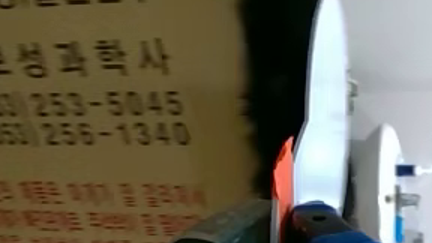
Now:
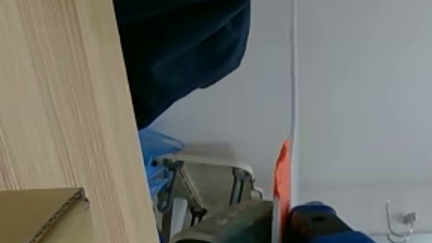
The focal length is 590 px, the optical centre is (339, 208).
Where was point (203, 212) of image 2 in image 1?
hidden
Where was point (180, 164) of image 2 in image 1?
hidden
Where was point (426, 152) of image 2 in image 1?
out of view
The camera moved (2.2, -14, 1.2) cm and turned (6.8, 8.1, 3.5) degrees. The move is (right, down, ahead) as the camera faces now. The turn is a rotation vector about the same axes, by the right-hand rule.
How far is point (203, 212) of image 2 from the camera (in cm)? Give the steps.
Same point in image 1: hidden, so can't triangulate
Estimated depth ≈ 257.6 cm
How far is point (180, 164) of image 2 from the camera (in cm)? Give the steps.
Same point in image 1: hidden, so can't triangulate
Estimated depth ≈ 204.0 cm
